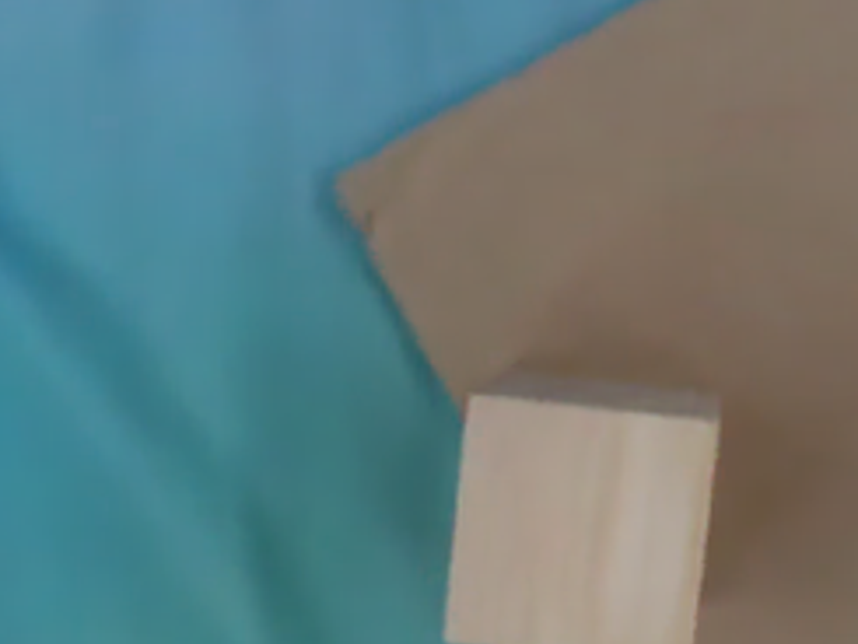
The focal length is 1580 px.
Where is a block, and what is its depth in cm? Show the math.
Pixel: (590, 456)
Edges: (456, 505), (706, 533)
Apparent span = √((706 - 456)² + (533 - 505)²) = 252 px
Real span ≈ 5.8 cm
Distance = focal length × real span / apparent span = 1580 × 5.8 / 252 = 36.4 cm
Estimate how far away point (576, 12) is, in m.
0.414
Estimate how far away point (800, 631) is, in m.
0.426
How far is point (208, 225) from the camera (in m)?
0.423
